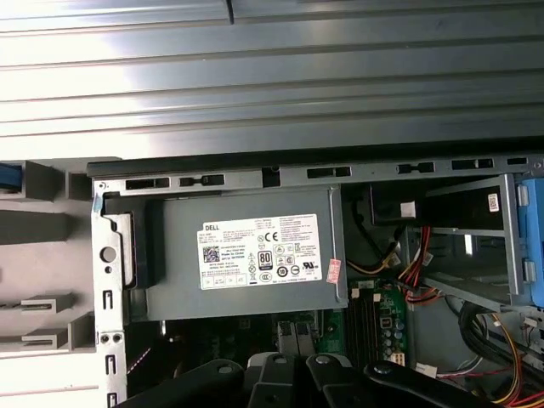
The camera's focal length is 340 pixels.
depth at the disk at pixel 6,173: 311 mm
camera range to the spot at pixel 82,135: 375 mm
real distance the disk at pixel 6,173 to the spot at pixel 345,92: 354 mm
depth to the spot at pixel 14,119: 375 mm
